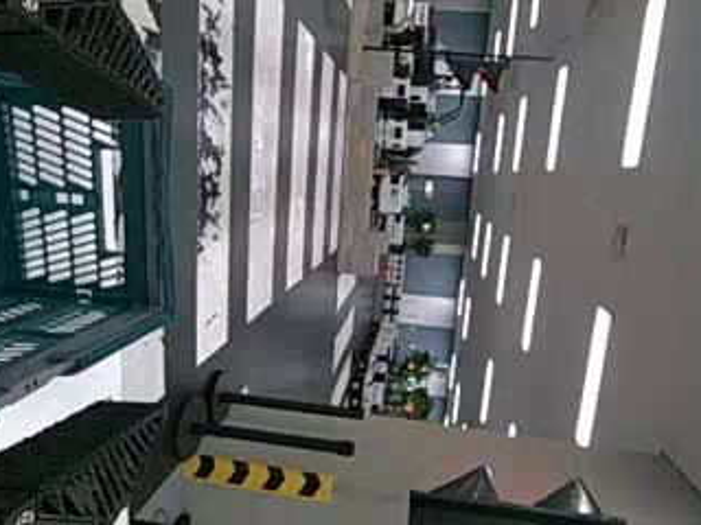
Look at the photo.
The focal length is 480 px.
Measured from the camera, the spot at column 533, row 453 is two hundred seventy-nine centimetres away.
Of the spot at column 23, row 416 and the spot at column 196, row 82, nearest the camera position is the spot at column 23, row 416.
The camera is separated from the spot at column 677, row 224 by two hundred ninety-seven centimetres.
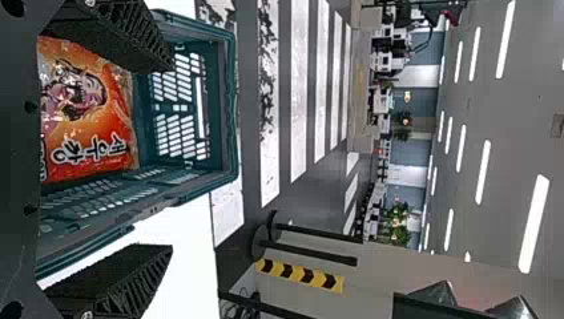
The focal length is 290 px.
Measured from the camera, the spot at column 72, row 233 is twenty-three centimetres away.
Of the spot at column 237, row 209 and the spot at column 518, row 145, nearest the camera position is the spot at column 237, row 209.
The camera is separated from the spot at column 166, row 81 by forty-three centimetres.
